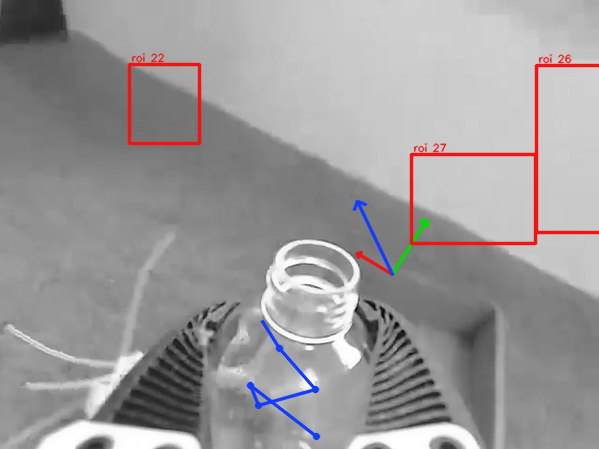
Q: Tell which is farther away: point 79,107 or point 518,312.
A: point 79,107
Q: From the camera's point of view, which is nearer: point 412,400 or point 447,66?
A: point 412,400
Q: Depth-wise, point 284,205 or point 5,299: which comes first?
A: point 5,299
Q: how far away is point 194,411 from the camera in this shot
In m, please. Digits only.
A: 0.086
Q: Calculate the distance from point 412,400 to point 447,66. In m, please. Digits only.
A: 0.381
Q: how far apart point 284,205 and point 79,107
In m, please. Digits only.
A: 0.286
